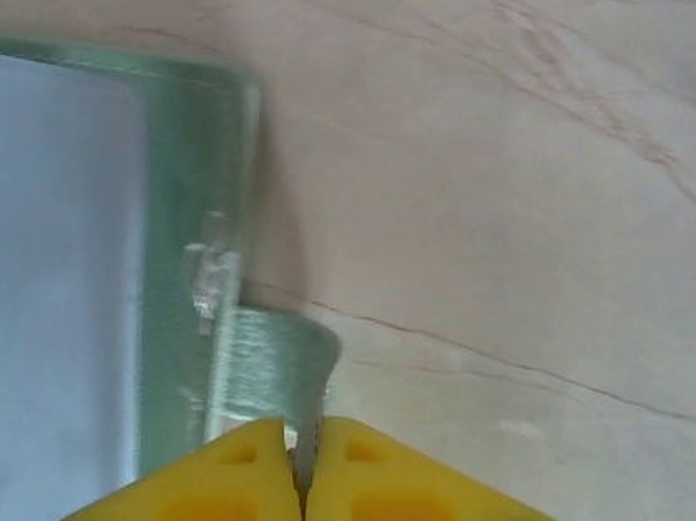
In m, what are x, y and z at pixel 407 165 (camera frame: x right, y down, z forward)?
(0.010, -0.016, 0.109)

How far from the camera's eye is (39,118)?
0.108 meters

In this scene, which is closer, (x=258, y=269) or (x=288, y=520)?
(x=288, y=520)

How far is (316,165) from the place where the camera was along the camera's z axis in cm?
11.0

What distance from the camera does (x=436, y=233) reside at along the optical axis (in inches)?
4.38

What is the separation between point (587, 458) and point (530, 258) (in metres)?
0.037

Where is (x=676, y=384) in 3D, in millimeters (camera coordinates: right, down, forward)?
(54, 20, 114)

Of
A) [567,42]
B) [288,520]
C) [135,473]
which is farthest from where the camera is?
[135,473]

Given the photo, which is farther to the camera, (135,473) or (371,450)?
(135,473)

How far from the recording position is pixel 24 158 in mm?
110

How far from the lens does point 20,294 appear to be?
0.382 ft

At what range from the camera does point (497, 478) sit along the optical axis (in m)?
0.121

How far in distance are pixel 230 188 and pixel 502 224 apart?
0.151 feet

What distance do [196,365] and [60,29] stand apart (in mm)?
65

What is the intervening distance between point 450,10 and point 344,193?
34mm

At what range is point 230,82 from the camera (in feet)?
0.351

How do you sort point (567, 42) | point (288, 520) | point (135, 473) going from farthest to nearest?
point (135, 473)
point (567, 42)
point (288, 520)

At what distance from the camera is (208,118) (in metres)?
0.108

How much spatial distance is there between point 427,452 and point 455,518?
0.054m

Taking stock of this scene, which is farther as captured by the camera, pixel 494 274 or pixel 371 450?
pixel 494 274

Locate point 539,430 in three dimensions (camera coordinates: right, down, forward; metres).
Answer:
(0.033, 0.029, 0.118)

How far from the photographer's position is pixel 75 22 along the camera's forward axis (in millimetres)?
108

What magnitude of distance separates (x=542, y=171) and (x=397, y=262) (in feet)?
0.091
